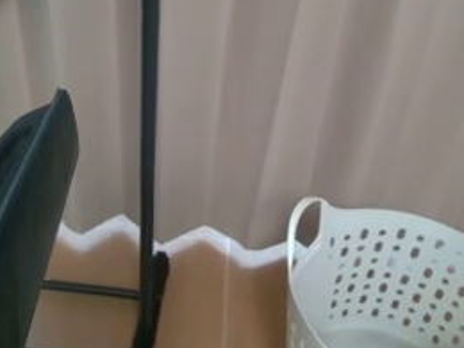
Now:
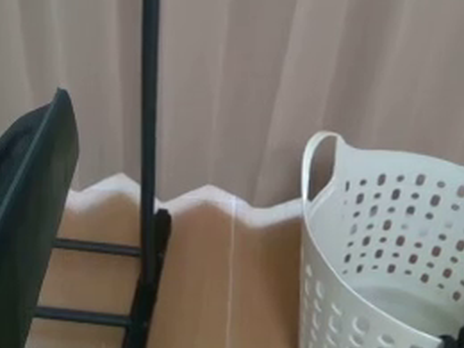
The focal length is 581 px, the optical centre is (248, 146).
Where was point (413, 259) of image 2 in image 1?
[395, 304]
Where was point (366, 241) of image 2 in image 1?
[351, 288]
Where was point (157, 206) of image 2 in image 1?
[156, 248]
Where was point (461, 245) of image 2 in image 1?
[439, 293]
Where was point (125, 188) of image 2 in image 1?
[126, 229]
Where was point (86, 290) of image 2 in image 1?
[90, 332]
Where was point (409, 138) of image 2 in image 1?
[393, 187]
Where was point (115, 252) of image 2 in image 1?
[115, 295]
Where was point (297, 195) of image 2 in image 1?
[288, 237]
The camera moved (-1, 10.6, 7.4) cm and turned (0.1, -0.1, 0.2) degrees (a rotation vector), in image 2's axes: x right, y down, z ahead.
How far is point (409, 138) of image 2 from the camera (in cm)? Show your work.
Same point in image 1: (393, 187)
Lens distortion: small
Corrected for the turn = (393, 187) rotated by (-0.1, 0.1, -0.2) degrees = (394, 188)
Parallax in y = 188 - 138 = 50 px
Pixels from centre = 188 - 146 = 42 px
Depth = (focal length * move down - pixels from centre * move ahead) / parallax = (581 * 10.6 - 42 * 7.4) / 50 = (6158.6 - 310.8) / 50 = 5847.8 / 50 = 117.0 cm
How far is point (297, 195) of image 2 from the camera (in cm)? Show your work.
Same point in image 1: (288, 237)
Lens distortion: small
Corrected for the turn = (288, 237) rotated by (-0.1, 0.1, -0.2) degrees = (289, 238)
Parallax in y = 238 - 195 = 43 px
Pixels from centre = 238 - 146 = 92 px
Depth = (focal length * move down - pixels from centre * move ahead) / parallax = (581 * 10.6 - 92 * 7.4) / 43 = (6158.6 - 680.8) / 43 = 5477.8 / 43 = 127.4 cm
